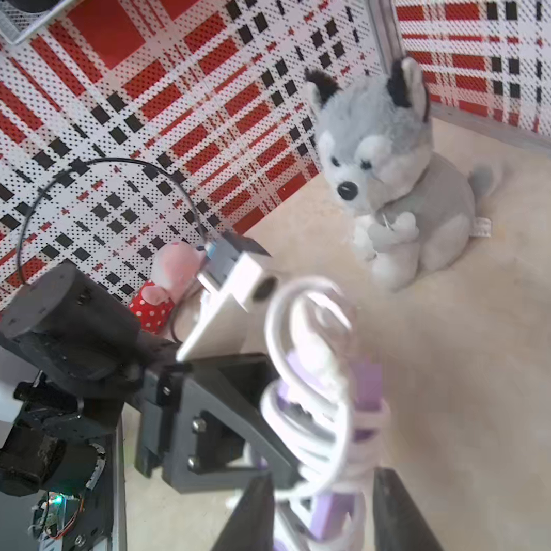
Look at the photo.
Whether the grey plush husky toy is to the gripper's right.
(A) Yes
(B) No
A

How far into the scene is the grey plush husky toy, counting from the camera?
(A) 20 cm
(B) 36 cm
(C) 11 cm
B

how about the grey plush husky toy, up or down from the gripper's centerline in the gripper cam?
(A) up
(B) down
A

